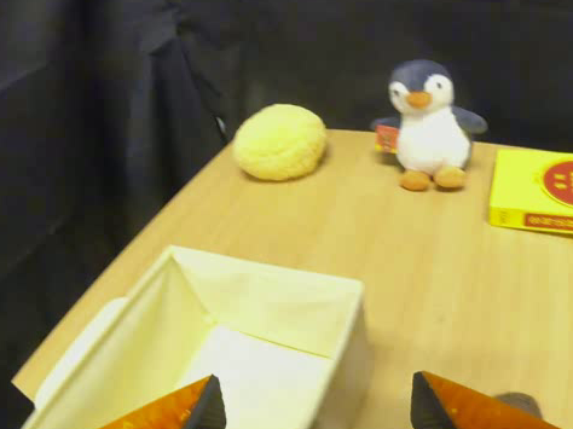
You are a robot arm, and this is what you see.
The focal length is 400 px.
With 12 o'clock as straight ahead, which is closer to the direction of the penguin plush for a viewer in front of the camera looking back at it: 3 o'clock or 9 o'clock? 9 o'clock
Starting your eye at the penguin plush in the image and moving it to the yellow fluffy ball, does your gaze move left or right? Left
